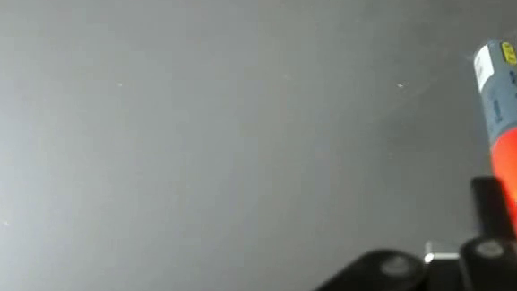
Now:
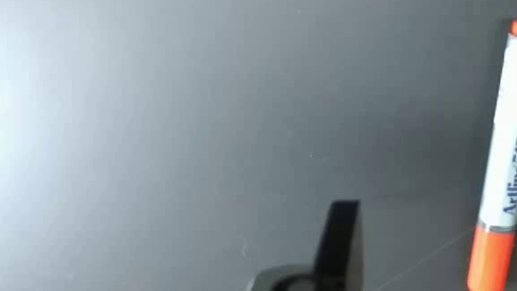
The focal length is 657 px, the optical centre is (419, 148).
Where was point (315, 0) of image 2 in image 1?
out of view
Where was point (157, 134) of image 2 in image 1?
out of view
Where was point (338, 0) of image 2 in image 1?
out of view
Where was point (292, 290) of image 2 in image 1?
on the gripper
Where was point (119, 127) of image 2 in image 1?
out of view
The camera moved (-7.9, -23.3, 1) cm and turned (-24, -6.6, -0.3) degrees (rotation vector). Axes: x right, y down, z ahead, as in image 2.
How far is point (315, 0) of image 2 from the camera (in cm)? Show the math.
Same point in image 1: out of view, so can't triangulate
Depth by eye ≈ 28.7 cm
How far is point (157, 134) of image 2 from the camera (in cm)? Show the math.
Same point in image 1: out of view, so can't triangulate
Depth by eye ≈ 31.7 cm
